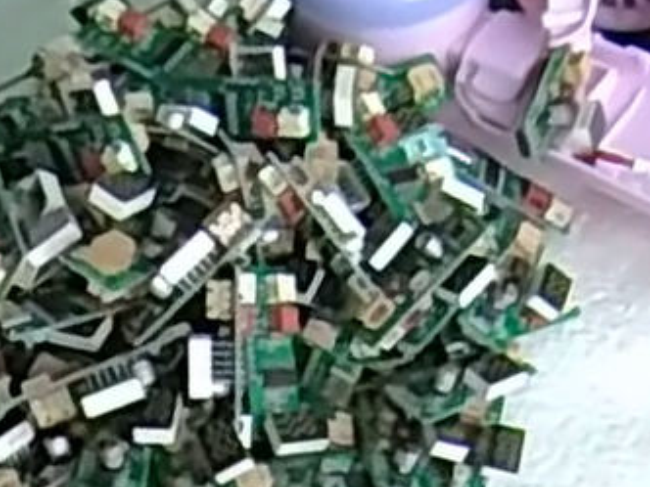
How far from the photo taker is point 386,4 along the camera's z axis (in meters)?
0.354

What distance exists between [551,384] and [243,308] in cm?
8.4

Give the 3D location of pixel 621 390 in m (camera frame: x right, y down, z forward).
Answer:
(0.073, 0.036, 0.331)

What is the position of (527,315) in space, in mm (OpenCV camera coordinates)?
(50, 18, 334)

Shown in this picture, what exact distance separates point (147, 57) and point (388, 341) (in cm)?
9.5

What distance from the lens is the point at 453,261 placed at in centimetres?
31.5

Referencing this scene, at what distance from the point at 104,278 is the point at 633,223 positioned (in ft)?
0.501

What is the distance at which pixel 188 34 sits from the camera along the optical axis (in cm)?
34.6

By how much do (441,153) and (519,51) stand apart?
0.040 m

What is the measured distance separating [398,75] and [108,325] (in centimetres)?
10.5

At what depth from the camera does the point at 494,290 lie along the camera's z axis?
13.03 inches

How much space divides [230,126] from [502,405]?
0.093 meters

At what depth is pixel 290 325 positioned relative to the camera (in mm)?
309

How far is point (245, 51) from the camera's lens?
338mm

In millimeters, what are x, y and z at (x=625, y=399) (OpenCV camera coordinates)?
(73, 38, 329)

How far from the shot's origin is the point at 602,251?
358 millimetres

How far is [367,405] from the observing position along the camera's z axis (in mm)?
322

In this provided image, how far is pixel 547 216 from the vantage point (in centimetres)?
35.6
